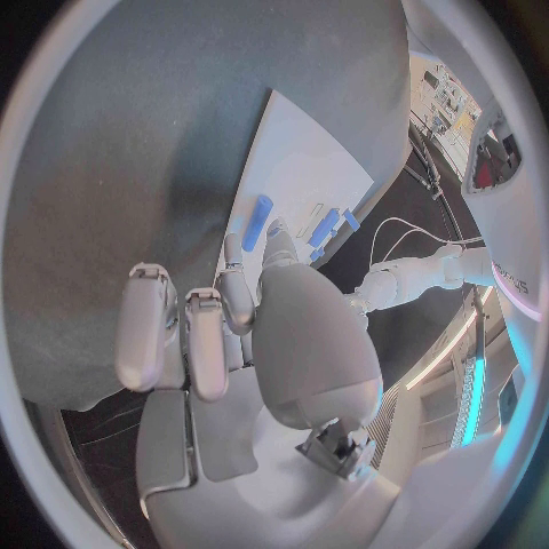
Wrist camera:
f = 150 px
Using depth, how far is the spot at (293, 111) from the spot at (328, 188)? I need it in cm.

13.2 cm

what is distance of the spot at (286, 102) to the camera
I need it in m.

0.075 m

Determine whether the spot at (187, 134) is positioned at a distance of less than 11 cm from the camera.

yes

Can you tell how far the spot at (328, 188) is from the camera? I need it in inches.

7.7 in

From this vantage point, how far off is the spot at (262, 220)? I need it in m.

0.130 m

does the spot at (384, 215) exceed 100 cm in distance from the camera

no

